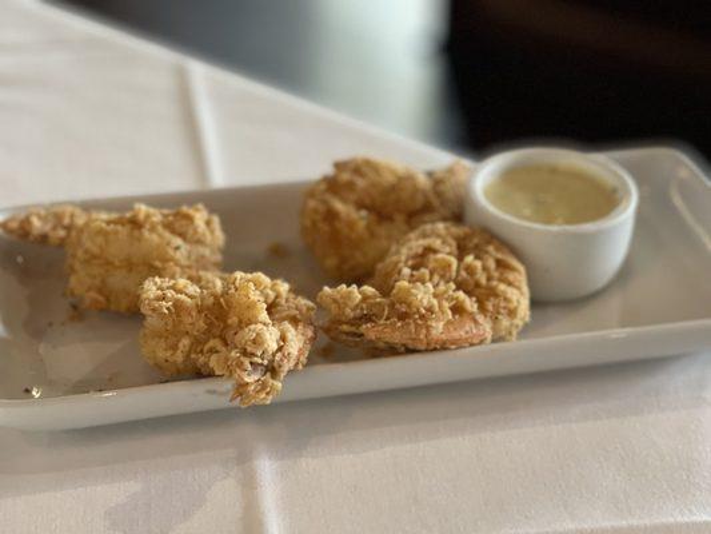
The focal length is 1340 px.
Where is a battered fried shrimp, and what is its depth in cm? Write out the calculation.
Location: (435, 293)
Opposite edges: (331, 314), (523, 277)
Size in pixels = √((523 − 331)² + (314 − 277)²) = 196 px
Real size ≈ 7.5 cm
Depth = focal length × real size / size in pixels = 1340 × 7.5 / 196 = 51.3 cm
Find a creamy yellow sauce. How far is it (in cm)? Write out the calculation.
Location: (552, 194)
Opposite edges: (484, 190), (619, 199)
Size in pixels = √((619 − 484)² + (199 − 190)²) = 135 px
Real size ≈ 5.8 cm
Depth = focal length × real size / size in pixels = 1340 × 5.8 / 135 = 57.6 cm
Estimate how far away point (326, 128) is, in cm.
68.2
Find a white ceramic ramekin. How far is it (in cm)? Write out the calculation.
Location: (559, 243)
Opposite edges: (472, 176), (620, 263)
Size in pixels = √((620 − 472)² + (263 − 176)²) = 172 px
Real size ≈ 7.0 cm
Depth = focal length × real size / size in pixels = 1340 × 7.0 / 172 = 54.5 cm
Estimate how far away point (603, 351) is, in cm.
50.6
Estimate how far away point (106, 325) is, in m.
0.535
